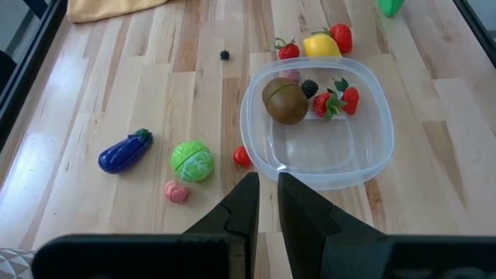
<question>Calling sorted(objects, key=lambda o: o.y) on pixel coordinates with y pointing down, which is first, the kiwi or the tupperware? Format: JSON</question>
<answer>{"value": "the kiwi"}</answer>
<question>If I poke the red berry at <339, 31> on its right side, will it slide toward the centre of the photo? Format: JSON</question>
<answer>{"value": "yes"}</answer>
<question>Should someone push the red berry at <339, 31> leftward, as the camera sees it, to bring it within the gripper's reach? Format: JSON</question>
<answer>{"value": "yes"}</answer>
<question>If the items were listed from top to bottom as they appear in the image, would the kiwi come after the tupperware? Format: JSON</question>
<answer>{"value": "no"}</answer>
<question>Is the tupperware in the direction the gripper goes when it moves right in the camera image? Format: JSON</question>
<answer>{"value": "yes"}</answer>
